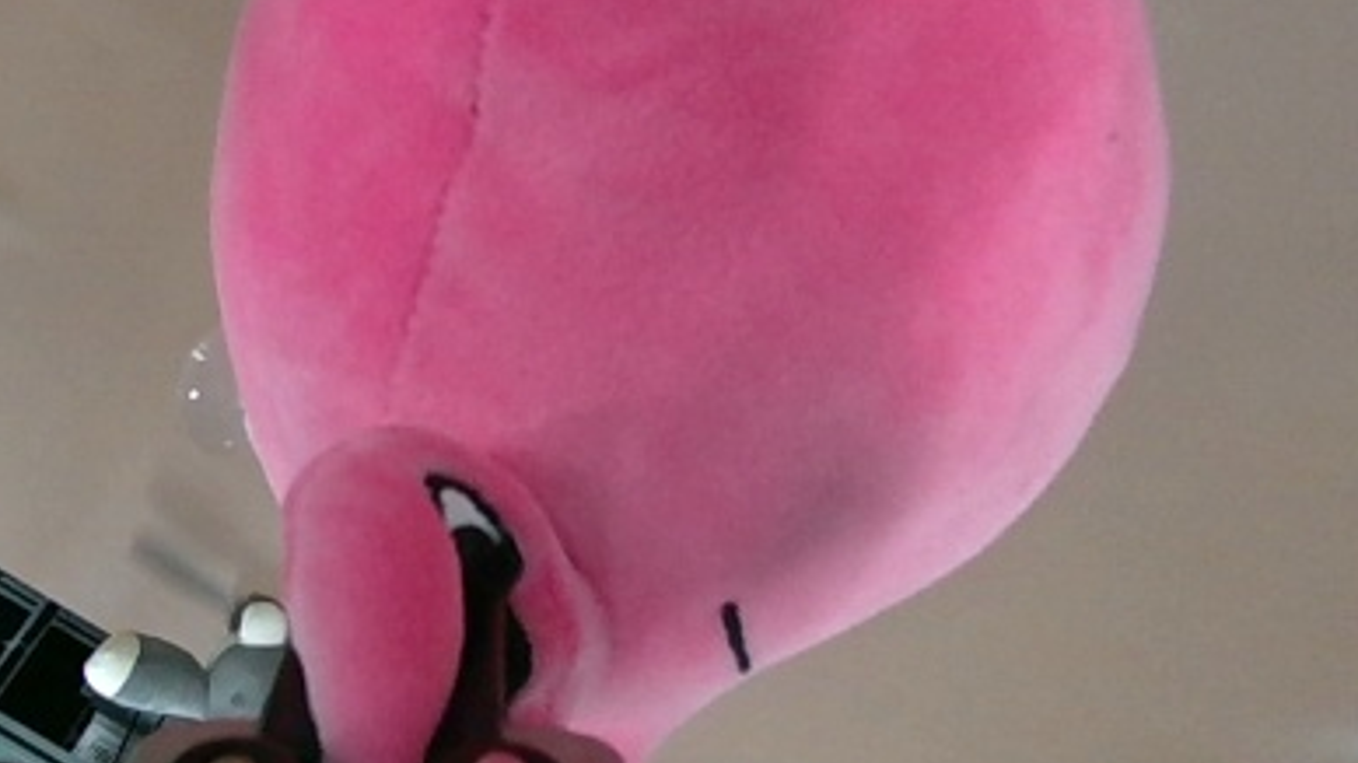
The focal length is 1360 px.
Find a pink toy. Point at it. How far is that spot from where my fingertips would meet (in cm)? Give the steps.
Where the fingertips would meet: pixel (397, 730), depth ≈ 16.4 cm
Pink toy: pixel (694, 148), depth ≈ 15.8 cm
Forward = object depth − fingertip depth = 15.8 − 16.4 = -0.6 cm
Right of the fingertips ≈ 3.5 cm
Down from the fingertips ≈ -7.0 cm
Distance = √(forward² + right² + down²) = √((-0.6)² + 3.5² + (-7.0)²) = 7.8 cm
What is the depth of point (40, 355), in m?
1.022
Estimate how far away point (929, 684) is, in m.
0.838
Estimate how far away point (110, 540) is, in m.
1.195
